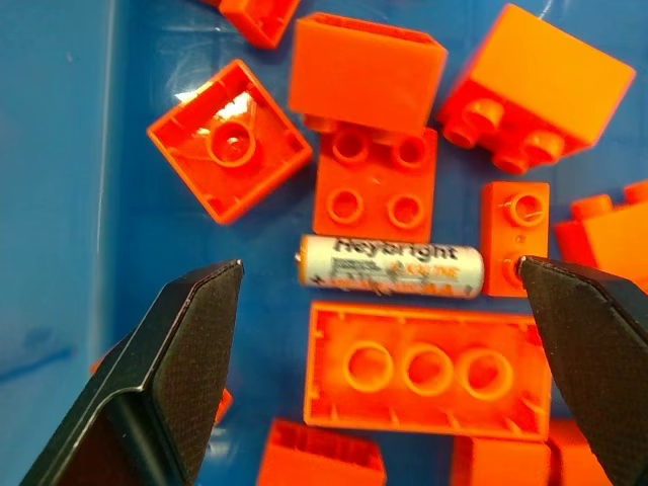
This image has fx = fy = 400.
Tell me the distance from the camera to point (417, 303).
Answer: approximately 123 mm
Is the camera more than 200 mm away from point (490, 245)?
Answer: no
How far away from the viewer does point (119, 61) sit?
Answer: approximately 122 mm
Of point (431, 225) and point (608, 357), is the latter farther from the camera?
Answer: no
Identify the one closer to the camera: point (286, 285) or point (108, 416).
Answer: point (108, 416)
